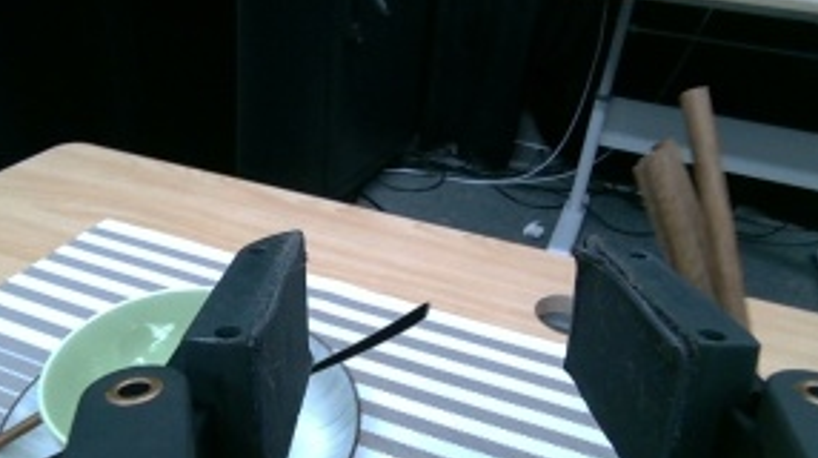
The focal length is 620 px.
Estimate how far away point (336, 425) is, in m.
0.33
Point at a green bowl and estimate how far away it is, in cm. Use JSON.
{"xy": [127, 336], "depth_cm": 32.9}
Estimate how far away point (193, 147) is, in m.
1.56
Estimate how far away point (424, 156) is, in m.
2.24
